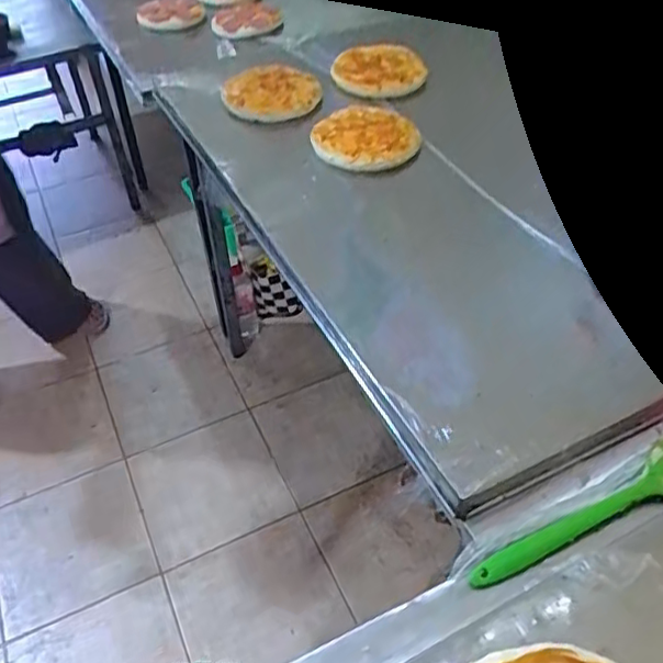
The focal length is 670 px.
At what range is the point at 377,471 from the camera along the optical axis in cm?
139.6

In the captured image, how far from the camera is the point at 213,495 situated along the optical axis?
141.5 cm

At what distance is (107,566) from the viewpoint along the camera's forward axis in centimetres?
132.0

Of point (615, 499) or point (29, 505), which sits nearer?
point (615, 499)

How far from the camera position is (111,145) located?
74.35 inches

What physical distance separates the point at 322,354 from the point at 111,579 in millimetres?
659

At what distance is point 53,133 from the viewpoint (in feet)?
5.82

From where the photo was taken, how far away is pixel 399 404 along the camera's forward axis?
620mm

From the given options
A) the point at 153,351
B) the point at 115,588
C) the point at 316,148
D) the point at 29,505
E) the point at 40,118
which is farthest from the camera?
the point at 40,118

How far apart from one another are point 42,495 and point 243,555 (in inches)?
18.50

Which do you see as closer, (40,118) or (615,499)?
(615,499)

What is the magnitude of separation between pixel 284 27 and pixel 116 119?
0.64 m

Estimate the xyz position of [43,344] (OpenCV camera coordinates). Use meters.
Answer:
(-0.775, 0.034, 1.805)

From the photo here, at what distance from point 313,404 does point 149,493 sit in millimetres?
401

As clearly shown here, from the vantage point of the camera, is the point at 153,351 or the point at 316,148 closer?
the point at 316,148

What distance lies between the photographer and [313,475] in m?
1.42

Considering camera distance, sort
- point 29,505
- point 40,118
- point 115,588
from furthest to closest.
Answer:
point 40,118
point 29,505
point 115,588

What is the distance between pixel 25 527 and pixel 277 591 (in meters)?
0.56

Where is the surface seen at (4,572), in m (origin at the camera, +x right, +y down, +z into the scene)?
(-0.661, 0.488, 1.357)

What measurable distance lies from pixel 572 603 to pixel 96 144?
1755 millimetres

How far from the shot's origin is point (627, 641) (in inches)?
18.69

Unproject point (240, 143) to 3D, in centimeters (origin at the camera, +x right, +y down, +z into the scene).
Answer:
(-12.4, -25.7, 91.5)

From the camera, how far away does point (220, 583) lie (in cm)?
130.3
